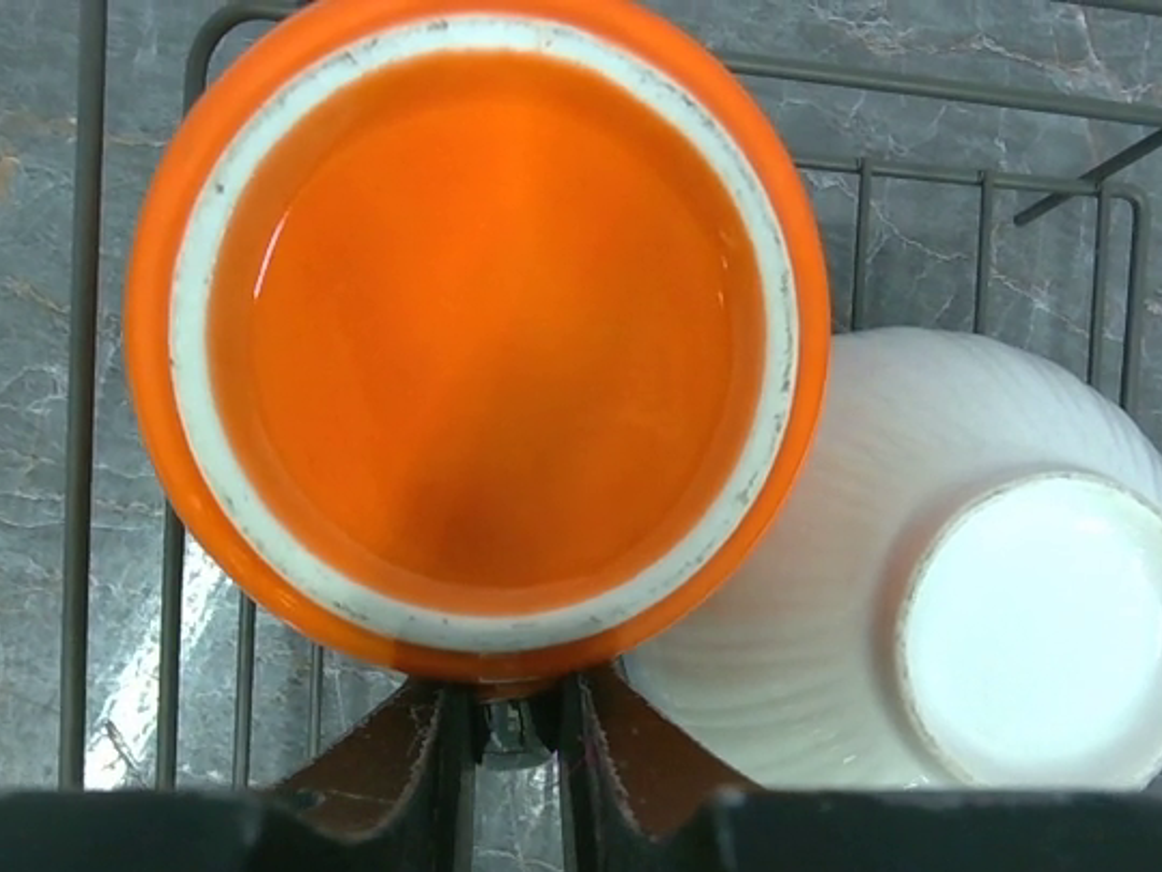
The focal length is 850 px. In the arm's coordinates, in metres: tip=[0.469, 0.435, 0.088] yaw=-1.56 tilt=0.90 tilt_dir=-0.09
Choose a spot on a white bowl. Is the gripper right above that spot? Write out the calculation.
White bowl: at (971, 603)
Going straight down, the gripper lands at: (519, 636)
Offset right in the picture ≈ 0.067 m
Offset up in the picture ≈ 0.006 m
Picture right, in the arm's axes = (cos(yaw), sin(yaw)) = (cos(-1.56), sin(-1.56)) = (0.011, -1.000)
Picture up, in the arm's axes = (-sin(yaw), cos(yaw)) = (1.000, 0.011)
Move = offset right × picture right + offset up × picture up = 0.067 × (0.011, -1.000) + 0.006 × (1.000, 0.011) = (0.007, -0.067) m
New position = tip + move = (0.469, 0.435) + (0.007, -0.067) = (0.476, 0.368) m
Distance to move = √(0.007² + (-0.067)²) = 0.067 m
Lined up (within 0.02 m)? 0.067 ≥ 0.02, so no
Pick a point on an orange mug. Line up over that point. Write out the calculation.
Orange mug: at (478, 311)
Going straight down, the gripper lands at: (519, 636)
Offset right in the picture ≈ -0.010 m
Offset up in the picture ≈ 0.044 m
Picture right, in the arm's axes = (cos(yaw), sin(yaw)) = (cos(-1.56), sin(-1.56)) = (0.011, -1.000)
Picture up, in the arm's axes = (-sin(yaw), cos(yaw)) = (1.000, 0.011)
Move = offset right × picture right + offset up × picture up = -0.010 × (0.011, -1.000) + 0.044 × (1.000, 0.011) = (0.044, 0.010) m
New position = tip + move = (0.469, 0.435) + (0.044, 0.010) = (0.513, 0.445) m
Distance to move = √(0.044² + 0.010²) = 0.045 m
Lined up already (within 0.02 m)? 0.045 ≥ 0.02, so no
